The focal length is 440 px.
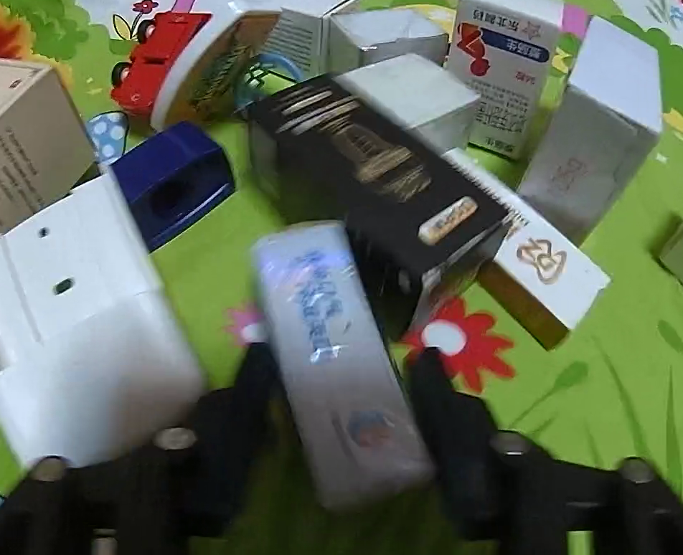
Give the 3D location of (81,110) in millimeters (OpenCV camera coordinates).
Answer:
(-136, -84, 190)

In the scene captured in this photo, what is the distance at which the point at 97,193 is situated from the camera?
12.2 centimetres

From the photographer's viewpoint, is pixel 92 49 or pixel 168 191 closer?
pixel 168 191

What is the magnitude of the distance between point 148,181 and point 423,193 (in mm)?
88

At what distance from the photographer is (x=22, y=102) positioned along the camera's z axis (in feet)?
0.36

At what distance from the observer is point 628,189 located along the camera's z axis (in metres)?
0.17

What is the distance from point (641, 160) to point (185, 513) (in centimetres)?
14.2

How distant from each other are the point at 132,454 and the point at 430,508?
7.7cm

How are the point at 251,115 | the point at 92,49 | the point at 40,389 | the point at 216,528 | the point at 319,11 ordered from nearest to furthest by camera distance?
1. the point at 216,528
2. the point at 40,389
3. the point at 251,115
4. the point at 319,11
5. the point at 92,49

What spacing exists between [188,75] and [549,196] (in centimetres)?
13.4

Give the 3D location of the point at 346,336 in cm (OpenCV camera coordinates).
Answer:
(0.1, 1.4, 10.0)

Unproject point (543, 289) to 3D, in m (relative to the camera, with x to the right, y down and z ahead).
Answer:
(0.062, 0.005, 0.127)

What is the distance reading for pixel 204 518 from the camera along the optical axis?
65 mm

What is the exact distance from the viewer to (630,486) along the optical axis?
0.201 feet

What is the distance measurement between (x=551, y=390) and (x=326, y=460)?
7.8 cm

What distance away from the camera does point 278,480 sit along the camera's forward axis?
0.358ft

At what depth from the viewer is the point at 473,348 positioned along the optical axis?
0.13m

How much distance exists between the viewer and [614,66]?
0.383ft

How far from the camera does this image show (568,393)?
12.4 cm

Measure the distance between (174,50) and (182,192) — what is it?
0.07 m

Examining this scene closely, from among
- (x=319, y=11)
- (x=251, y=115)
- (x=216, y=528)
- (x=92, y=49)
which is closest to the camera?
(x=216, y=528)

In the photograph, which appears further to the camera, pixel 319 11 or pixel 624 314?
pixel 319 11
